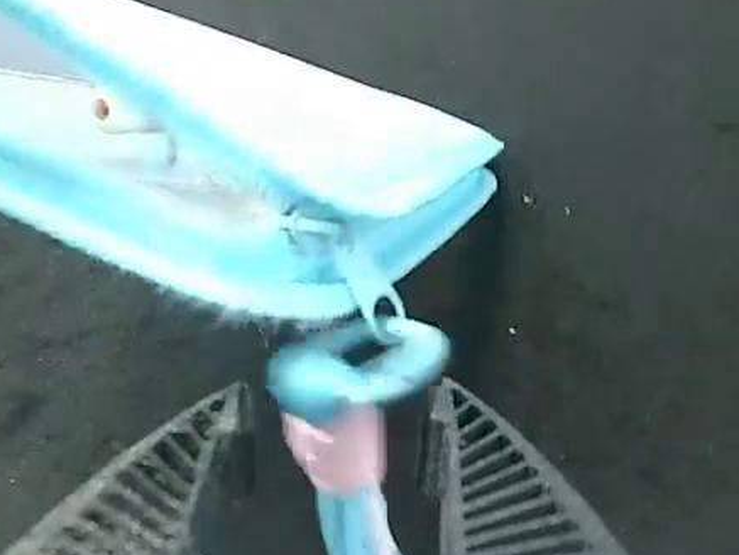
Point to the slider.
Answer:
(320, 229)

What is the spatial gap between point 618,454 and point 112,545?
0.16 meters

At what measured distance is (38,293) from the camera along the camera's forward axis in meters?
0.26

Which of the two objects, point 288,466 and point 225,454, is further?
point 288,466

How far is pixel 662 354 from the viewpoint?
0.24 metres

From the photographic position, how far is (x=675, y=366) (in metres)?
0.24

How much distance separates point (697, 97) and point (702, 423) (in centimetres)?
14.1

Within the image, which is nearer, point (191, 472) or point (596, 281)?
point (191, 472)

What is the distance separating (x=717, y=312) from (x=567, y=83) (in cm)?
11.6

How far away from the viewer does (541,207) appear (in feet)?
0.91

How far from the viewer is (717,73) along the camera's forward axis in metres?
0.31

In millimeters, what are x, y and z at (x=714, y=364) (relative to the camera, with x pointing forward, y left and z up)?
(236, -103, -26)

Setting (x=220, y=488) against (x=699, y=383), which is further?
(x=699, y=383)

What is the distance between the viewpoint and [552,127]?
0.987 ft

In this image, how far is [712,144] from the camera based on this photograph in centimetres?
29.1

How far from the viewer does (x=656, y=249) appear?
0.865 feet

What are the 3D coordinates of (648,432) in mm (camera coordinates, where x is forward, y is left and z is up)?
(224, -79, -44)

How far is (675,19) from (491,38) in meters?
0.08
